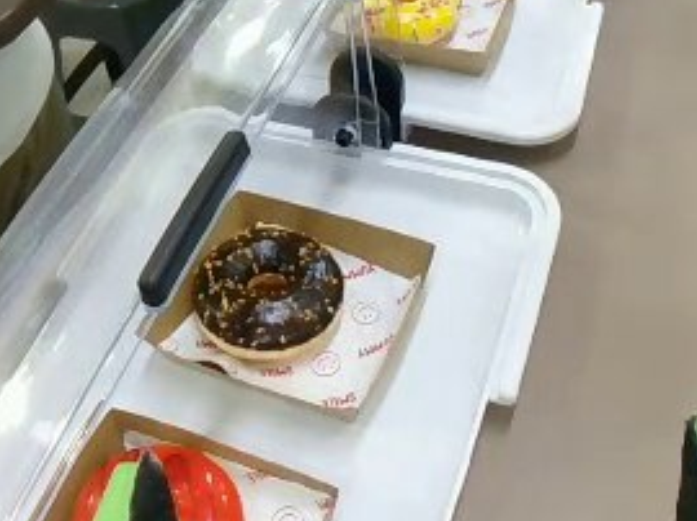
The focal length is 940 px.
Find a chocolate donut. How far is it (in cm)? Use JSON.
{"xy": [269, 290], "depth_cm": 56.2}
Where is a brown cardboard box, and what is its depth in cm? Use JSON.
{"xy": [383, 248], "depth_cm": 59.4}
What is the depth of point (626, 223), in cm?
62.7
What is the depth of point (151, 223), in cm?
41.1
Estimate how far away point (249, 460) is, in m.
0.50
